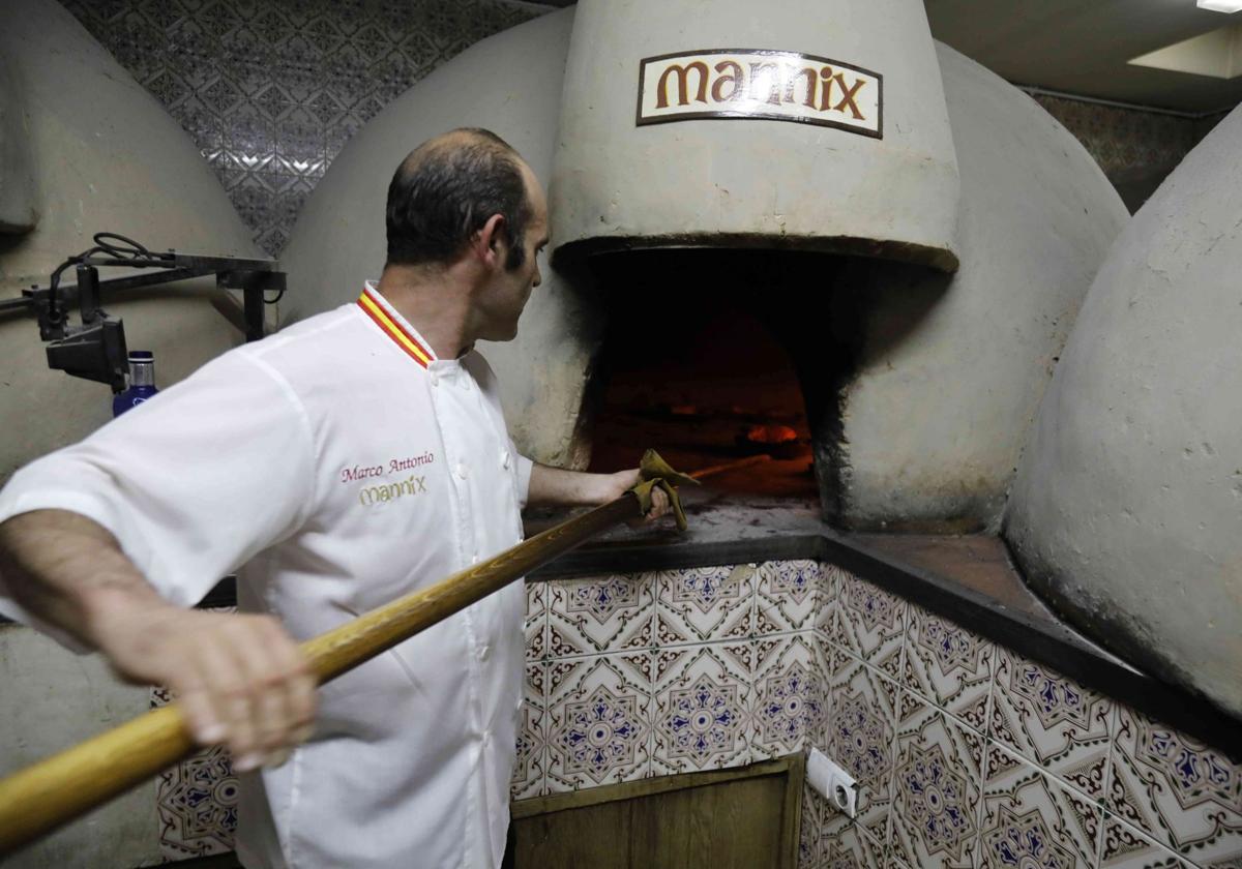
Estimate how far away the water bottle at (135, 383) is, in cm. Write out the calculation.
Endpoints: (142, 350), (119, 416)
Actual span ≈ 15.8 cm
Span in the image = √((142 - 119)² + (416 - 350)²) = 70 px
Focal length ≈ 780 px
Depth = focal length × actual span / span in the image = 780 × 15.8 / 70 = 176.1 cm
